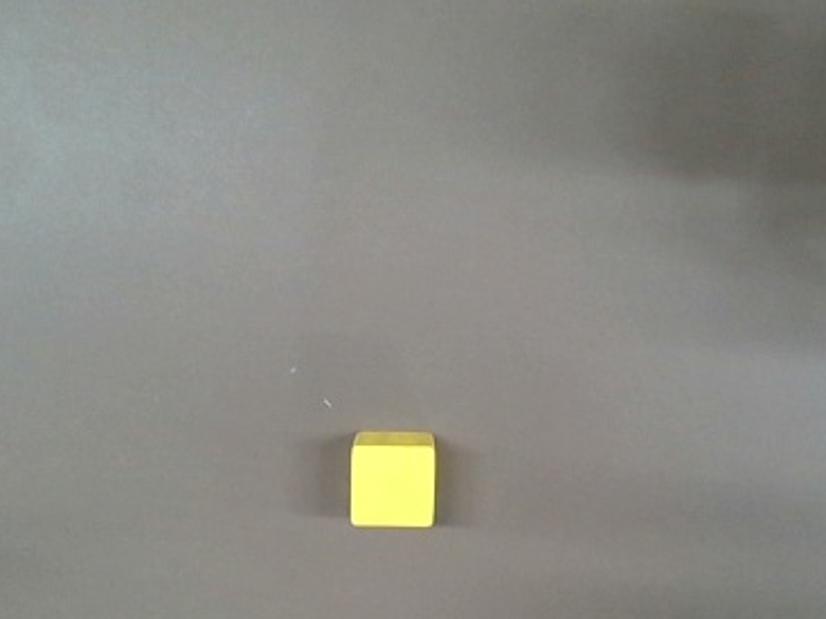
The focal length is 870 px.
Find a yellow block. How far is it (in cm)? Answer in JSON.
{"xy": [394, 462], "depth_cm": 51.8}
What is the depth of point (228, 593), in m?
0.59
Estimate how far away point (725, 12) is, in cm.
52.3
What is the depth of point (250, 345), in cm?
55.9
